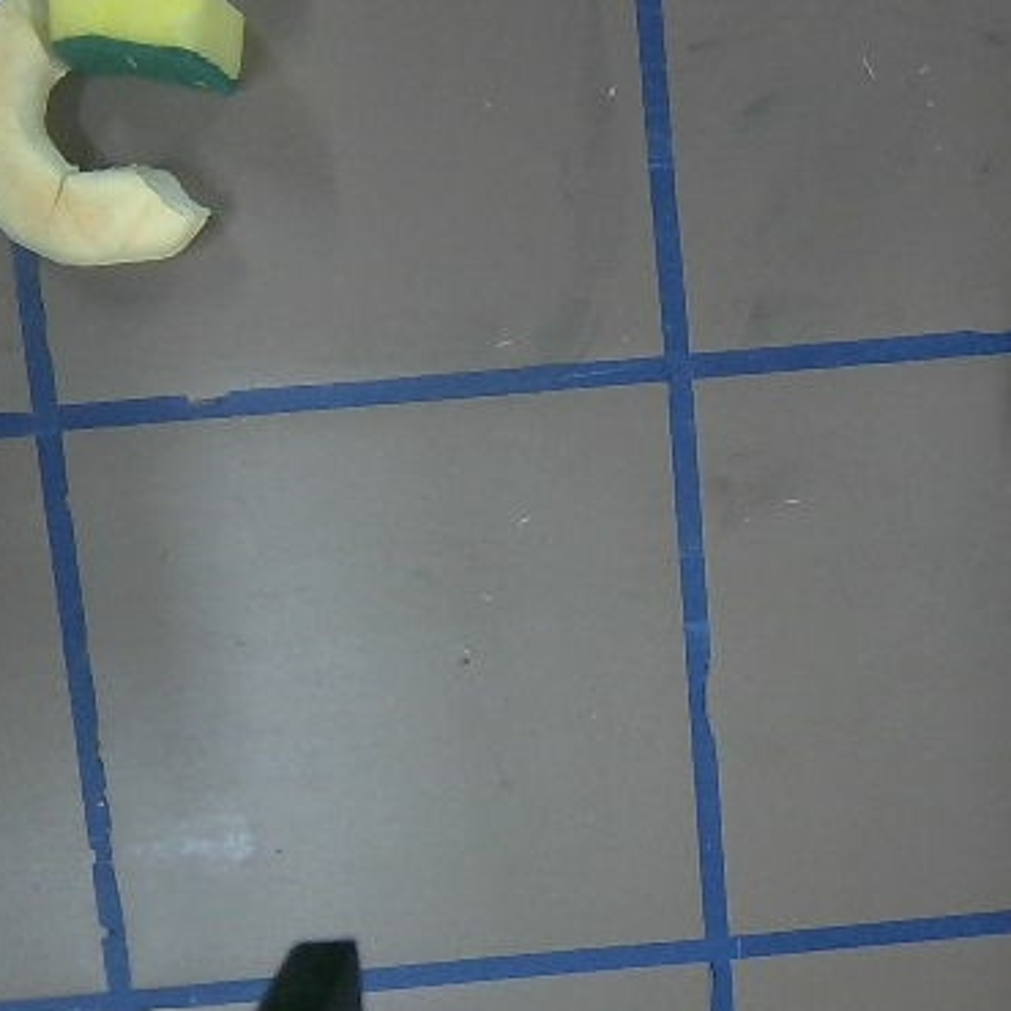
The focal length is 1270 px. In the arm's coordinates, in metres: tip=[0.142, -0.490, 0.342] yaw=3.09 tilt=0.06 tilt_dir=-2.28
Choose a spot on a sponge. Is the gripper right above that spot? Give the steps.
Sponge: pixel (127, 23)
Where the gripper would land: (650, 605)
Gap right in the picture ≈ -0.172 m
Gap up in the picture ≈ 0.209 m
Picture right, in the arm's axes = (cos(yaw), sin(yaw)) = (cos(3.09), sin(3.09)) = (-0.999, 0.052)
Picture up, in the arm's axes = (-sin(yaw), cos(yaw)) = (-0.052, -0.999)
Move = gap right × picture right + gap up × picture up = -0.172 × (-0.999, 0.052) + 0.209 × (-0.052, -0.999) = (0.161, -0.218) m
Target = tip + move = (0.142, -0.490) + (0.161, -0.218) = (0.303, -0.708) m
Distance to move = √(0.161² + (-0.218)²) = 0.271 m
Lined up (within 0.02 m)? 0.271 ≥ 0.02, so no
